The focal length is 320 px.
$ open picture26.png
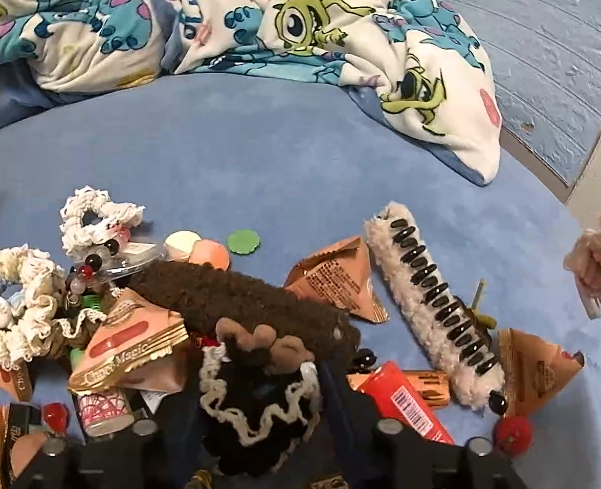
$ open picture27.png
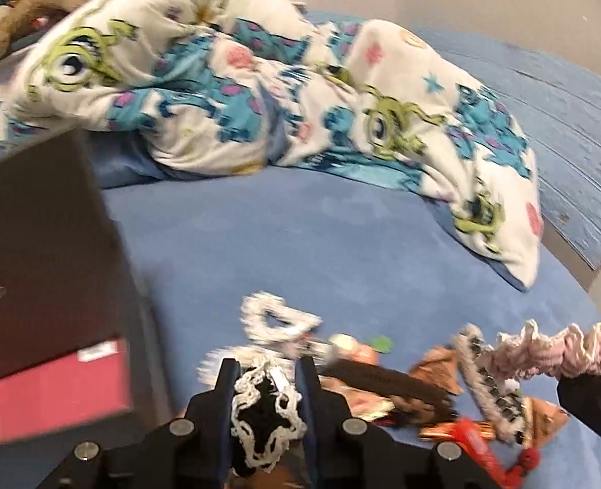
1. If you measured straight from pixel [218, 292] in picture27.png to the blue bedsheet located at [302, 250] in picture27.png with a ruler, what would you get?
13.1 cm
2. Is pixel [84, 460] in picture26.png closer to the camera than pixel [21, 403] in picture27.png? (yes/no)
Yes
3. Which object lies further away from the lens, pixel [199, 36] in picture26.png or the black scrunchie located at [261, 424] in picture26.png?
Pixel [199, 36] in picture26.png
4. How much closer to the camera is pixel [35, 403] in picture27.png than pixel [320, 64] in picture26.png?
27.8 cm
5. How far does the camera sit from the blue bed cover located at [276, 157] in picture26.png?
28.3 cm
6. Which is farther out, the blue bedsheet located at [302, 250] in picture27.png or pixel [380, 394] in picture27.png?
The blue bedsheet located at [302, 250] in picture27.png
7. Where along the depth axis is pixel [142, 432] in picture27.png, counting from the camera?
13.2 cm
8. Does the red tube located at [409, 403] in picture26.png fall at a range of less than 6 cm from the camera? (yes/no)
No
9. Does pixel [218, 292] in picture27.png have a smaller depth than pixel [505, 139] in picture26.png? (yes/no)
Yes
